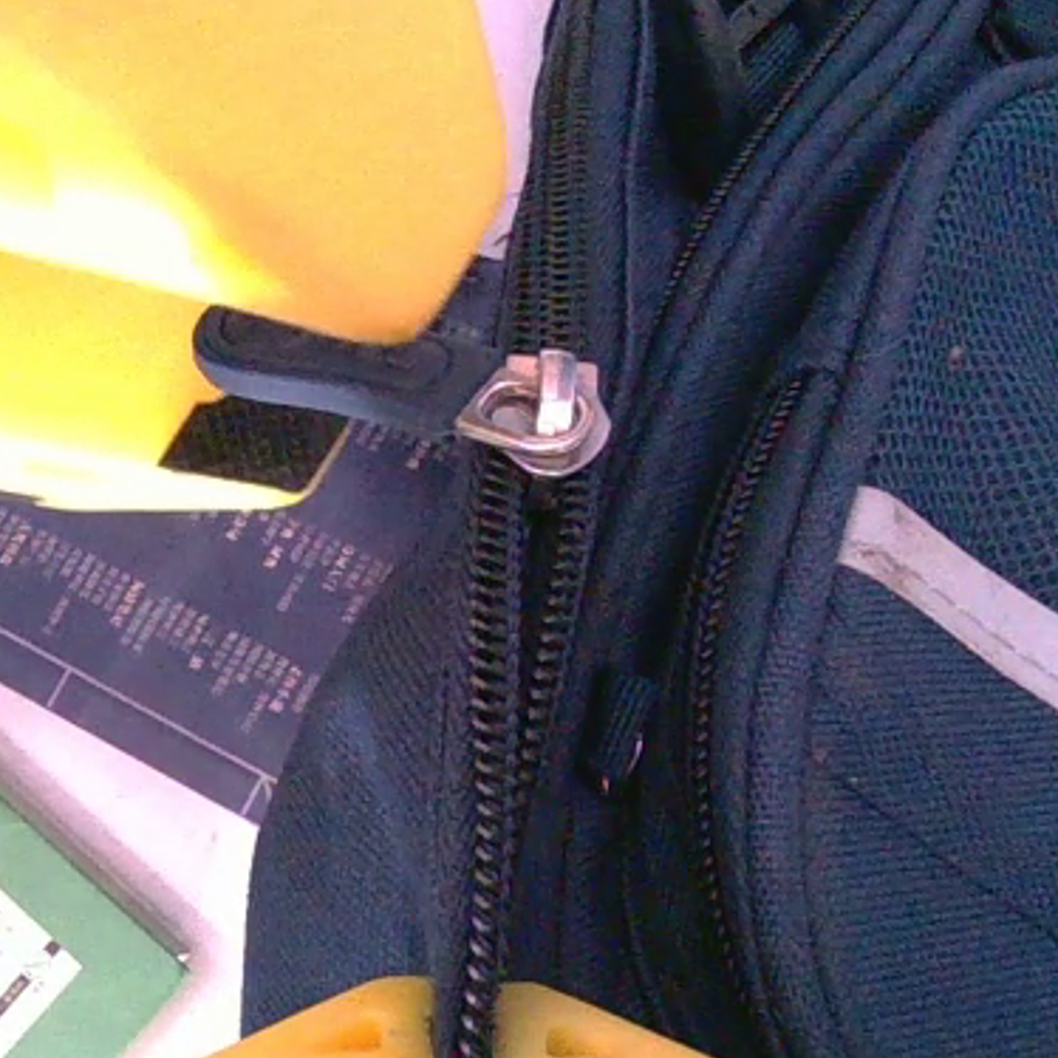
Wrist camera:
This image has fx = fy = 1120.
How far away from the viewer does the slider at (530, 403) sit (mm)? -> 91
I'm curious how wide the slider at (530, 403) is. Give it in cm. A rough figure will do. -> 1
